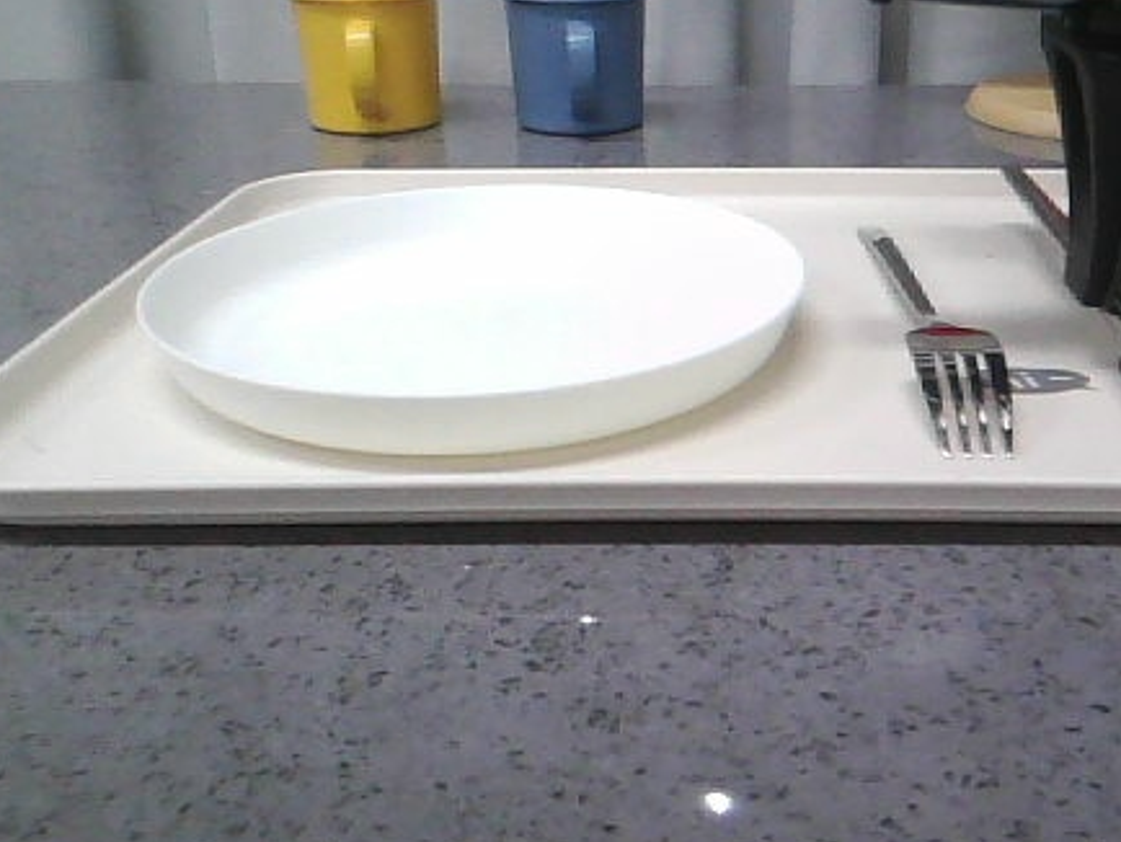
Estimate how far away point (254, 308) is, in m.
0.388
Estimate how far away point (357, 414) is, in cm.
28.2
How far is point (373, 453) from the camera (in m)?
0.295
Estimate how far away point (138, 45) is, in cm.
82.7
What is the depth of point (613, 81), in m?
0.629
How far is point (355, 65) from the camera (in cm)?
60.5
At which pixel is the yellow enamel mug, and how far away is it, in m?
(370, 47), 0.606 m
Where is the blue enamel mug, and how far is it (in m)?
(579, 47), 0.600 m
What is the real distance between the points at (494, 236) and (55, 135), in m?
0.486
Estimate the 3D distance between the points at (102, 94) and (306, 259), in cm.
46.7
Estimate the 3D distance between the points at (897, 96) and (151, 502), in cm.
66.2
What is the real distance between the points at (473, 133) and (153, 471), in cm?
51.9
